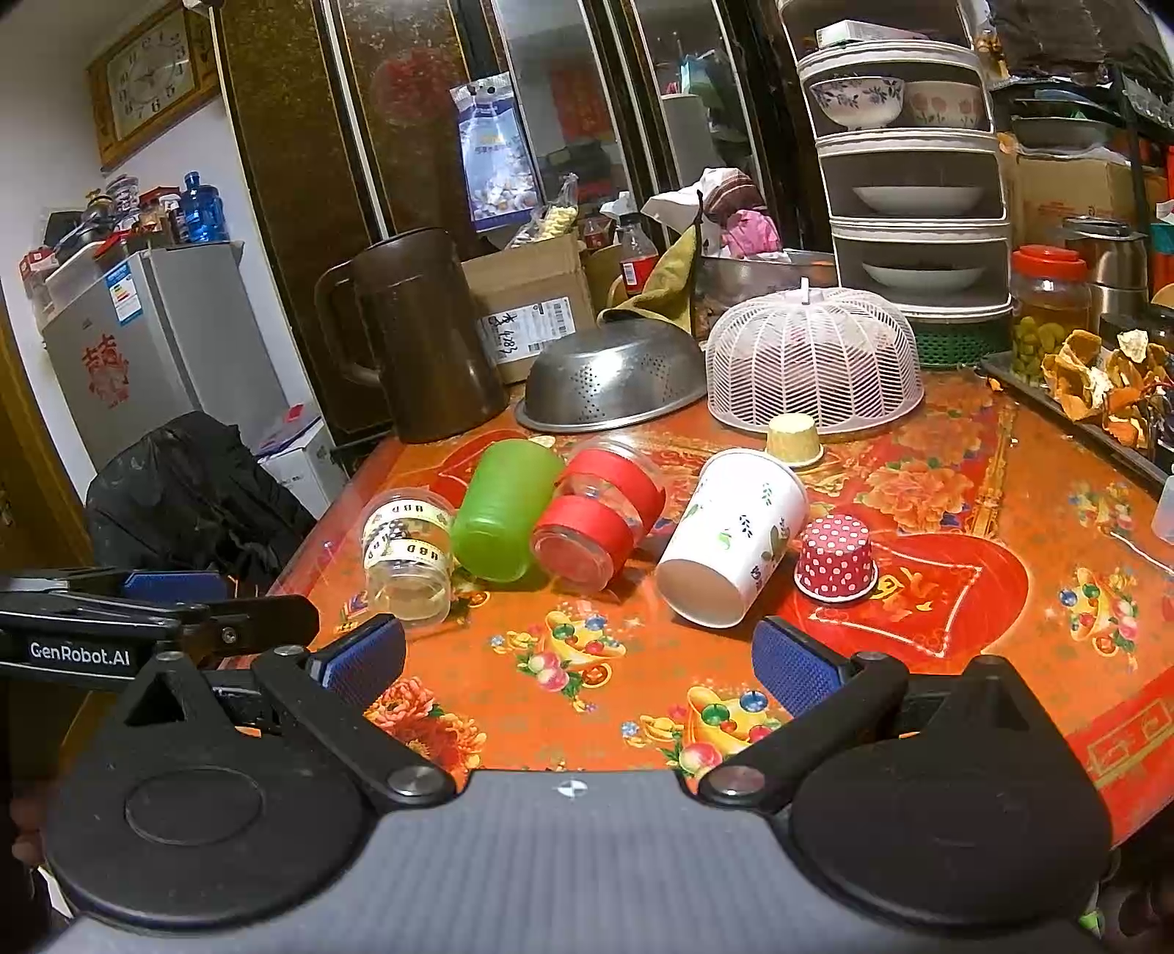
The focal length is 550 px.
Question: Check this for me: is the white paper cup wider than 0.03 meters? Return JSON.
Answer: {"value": true}

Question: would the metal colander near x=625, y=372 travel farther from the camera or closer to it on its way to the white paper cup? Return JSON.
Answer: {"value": "closer"}

